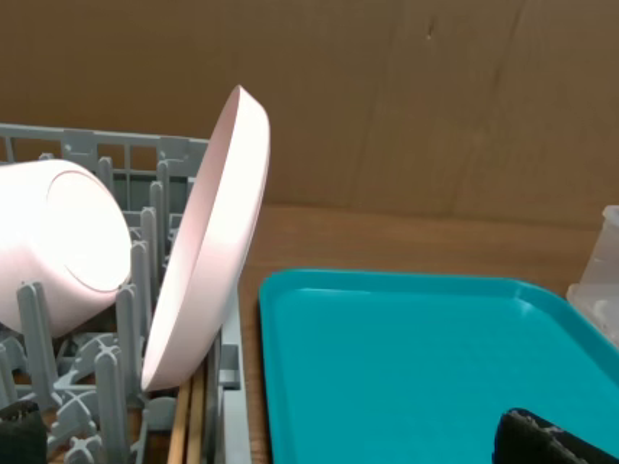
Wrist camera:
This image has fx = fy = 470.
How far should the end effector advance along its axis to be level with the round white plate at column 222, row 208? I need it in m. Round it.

0.12 meters

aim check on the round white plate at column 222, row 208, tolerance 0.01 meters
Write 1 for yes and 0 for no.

0

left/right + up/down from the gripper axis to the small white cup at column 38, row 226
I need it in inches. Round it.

left by 5 inches, down by 1 inch

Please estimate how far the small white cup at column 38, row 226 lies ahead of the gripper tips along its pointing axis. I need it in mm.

173 millimeters

